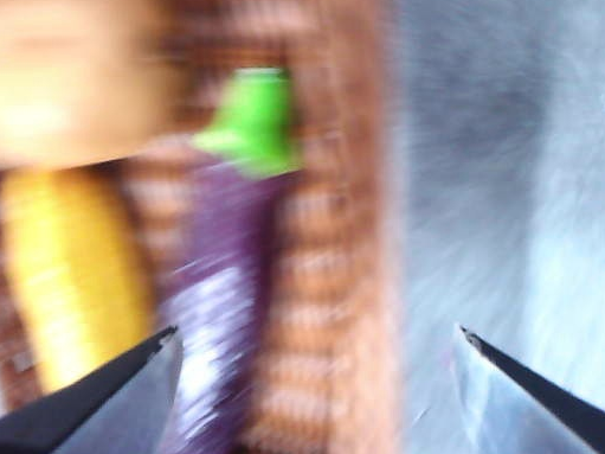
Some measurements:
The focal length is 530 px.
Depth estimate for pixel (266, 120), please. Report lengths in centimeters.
16.1 cm
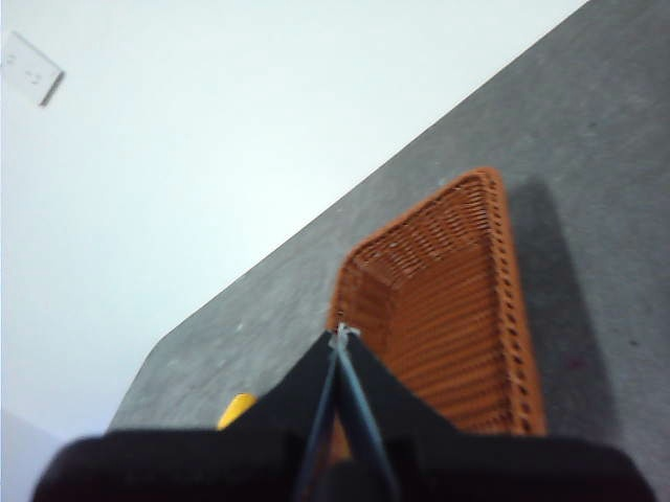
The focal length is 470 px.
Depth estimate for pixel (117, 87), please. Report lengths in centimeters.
76.1 cm
